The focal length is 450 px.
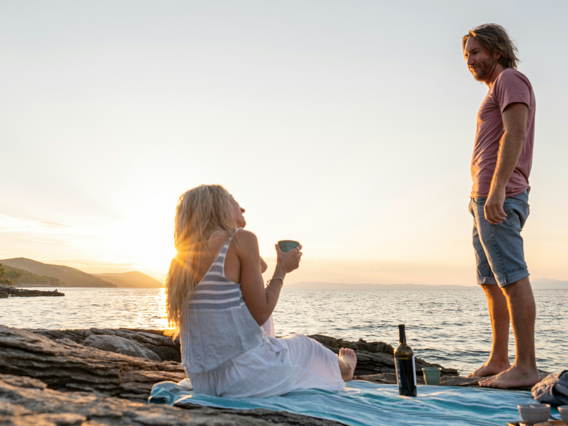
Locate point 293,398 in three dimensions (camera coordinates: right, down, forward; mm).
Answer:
(66, 1275, 3015)

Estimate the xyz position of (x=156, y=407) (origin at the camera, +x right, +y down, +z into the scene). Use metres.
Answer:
(-0.57, 0.88, 2.04)

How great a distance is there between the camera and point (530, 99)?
4.24 metres

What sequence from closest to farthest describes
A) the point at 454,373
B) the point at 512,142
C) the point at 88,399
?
the point at 88,399, the point at 512,142, the point at 454,373

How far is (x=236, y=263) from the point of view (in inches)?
130

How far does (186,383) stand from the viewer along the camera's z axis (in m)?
3.43

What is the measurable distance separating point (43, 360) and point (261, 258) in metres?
1.63

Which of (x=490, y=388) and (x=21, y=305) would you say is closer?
(x=490, y=388)

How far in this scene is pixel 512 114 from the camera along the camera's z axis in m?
4.14

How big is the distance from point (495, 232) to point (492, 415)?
181 cm

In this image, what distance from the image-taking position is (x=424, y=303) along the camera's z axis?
5633 cm

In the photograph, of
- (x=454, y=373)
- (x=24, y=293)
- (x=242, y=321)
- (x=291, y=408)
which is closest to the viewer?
(x=291, y=408)

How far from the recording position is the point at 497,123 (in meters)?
4.51

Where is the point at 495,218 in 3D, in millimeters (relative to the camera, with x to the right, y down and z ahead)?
(2005, 52, 4051)

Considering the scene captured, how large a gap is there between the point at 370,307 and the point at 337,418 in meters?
43.9

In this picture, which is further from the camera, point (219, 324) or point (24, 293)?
point (24, 293)

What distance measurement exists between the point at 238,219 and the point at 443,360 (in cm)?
995

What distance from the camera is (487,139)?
4.59 metres

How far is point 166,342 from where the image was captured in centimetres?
704

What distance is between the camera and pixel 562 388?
9.78ft

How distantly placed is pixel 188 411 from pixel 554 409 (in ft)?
8.81

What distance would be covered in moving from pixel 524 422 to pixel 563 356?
38.4 feet

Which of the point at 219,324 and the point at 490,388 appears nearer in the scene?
the point at 219,324
